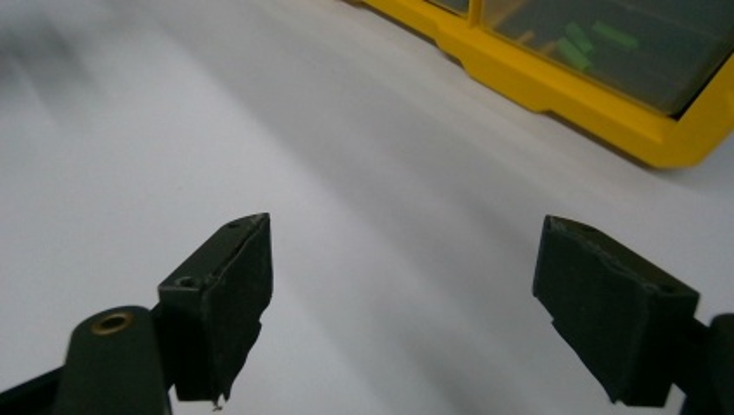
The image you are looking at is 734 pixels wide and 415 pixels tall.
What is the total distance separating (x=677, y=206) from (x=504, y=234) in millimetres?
81

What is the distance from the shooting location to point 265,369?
165 mm

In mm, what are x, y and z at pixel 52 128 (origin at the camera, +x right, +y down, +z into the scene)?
(-234, -58, 278)

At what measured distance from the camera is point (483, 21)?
219 millimetres

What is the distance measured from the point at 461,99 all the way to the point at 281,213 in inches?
4.97

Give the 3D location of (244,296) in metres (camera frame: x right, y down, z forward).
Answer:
(-0.026, 0.019, 0.080)

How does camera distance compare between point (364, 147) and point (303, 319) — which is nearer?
point (303, 319)

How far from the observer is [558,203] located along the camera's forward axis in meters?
0.18

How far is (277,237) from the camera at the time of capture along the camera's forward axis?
19.8 cm

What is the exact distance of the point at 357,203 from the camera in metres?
0.20

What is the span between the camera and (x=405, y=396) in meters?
0.15

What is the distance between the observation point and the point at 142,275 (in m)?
0.20

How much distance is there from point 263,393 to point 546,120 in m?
0.20

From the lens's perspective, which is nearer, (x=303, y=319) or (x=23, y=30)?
(x=303, y=319)

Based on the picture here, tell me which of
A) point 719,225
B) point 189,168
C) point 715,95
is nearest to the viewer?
point 715,95

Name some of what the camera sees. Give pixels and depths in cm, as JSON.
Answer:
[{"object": "case", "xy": [573, 82], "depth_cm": 19.4}]

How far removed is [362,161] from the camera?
8.45 inches

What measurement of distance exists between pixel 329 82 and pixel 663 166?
0.19 metres
